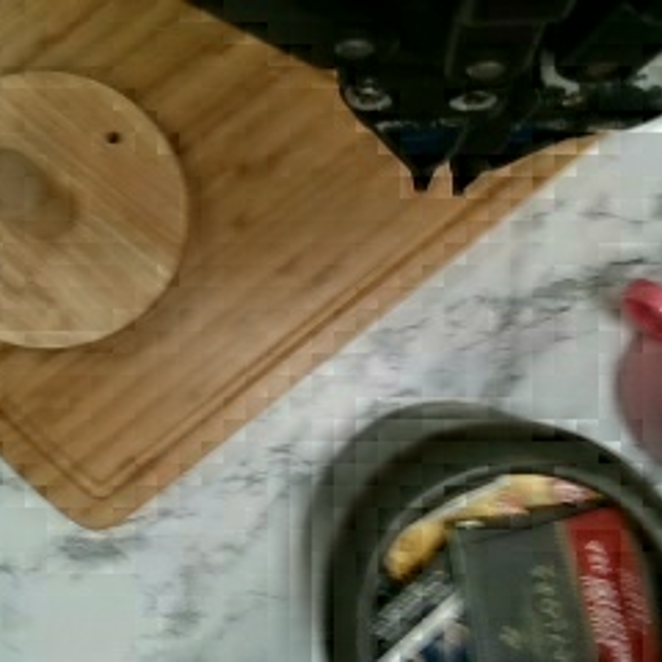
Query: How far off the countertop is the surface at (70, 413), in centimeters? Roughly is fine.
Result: Approximately 2 cm.
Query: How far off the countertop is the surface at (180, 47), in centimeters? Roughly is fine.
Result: Approximately 2 cm.
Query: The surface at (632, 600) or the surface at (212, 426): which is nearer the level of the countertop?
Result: The surface at (212, 426).
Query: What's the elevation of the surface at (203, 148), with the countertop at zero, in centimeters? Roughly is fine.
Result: Approximately 2 cm.
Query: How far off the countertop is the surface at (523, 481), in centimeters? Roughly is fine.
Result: Approximately 13 cm.
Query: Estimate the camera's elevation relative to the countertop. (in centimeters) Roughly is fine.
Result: Approximately 48 cm.
